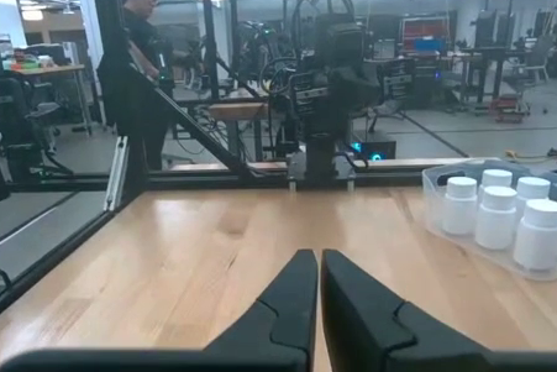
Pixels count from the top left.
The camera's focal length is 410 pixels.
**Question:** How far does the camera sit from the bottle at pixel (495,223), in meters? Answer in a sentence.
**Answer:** In camera coordinates, the bottle at pixel (495,223) has a depth of 0.484 m.

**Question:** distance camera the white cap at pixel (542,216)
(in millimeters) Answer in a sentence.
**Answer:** The white cap at pixel (542,216) lies at roughly 431 mm from the camera.

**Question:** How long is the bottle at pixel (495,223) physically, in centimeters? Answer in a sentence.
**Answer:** The span of the bottle at pixel (495,223) along its longest direction is 7.7 cm.

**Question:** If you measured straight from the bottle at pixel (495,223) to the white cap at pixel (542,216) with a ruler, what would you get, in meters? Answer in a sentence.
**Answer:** The Euclidean distance from the bottle at pixel (495,223) to the white cap at pixel (542,216) measures 0.058 m.

